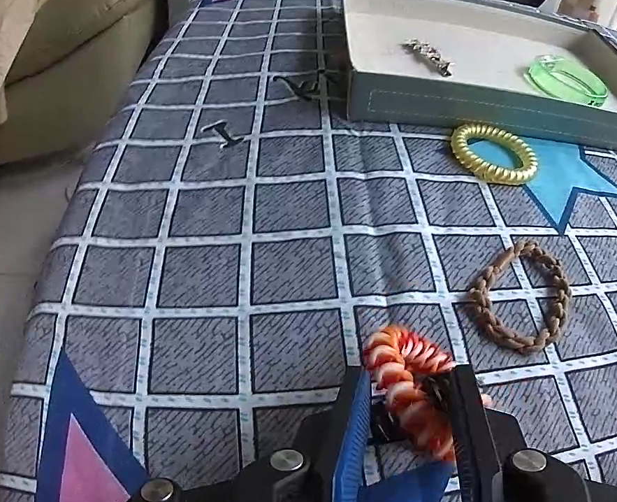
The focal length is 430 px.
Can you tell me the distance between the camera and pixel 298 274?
0.621 ft

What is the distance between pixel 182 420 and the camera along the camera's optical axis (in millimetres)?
149

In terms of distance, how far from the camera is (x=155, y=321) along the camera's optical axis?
175mm

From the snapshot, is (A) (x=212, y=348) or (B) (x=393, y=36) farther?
(B) (x=393, y=36)

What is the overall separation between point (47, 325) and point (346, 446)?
0.153 m

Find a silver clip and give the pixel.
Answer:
(427, 56)

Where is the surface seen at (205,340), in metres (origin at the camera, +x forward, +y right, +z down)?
(0.170, -0.043, 0.035)

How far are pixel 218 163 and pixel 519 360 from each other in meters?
0.185

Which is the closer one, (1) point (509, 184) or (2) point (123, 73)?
(1) point (509, 184)

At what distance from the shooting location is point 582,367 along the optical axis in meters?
0.154

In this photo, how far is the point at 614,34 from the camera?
18.54 inches

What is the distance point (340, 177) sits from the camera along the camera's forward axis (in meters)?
0.227

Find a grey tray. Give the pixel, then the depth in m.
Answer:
(520, 119), 0.251 m

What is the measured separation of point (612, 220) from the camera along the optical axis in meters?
0.213

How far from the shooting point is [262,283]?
18.8cm

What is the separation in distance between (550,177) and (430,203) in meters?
0.091

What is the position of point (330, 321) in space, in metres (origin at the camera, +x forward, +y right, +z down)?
(0.174, 0.009, 0.028)

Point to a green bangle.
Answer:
(569, 80)

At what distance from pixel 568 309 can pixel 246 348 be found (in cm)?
14.6

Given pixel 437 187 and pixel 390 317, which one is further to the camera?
pixel 437 187

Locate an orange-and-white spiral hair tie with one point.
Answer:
[408, 384]
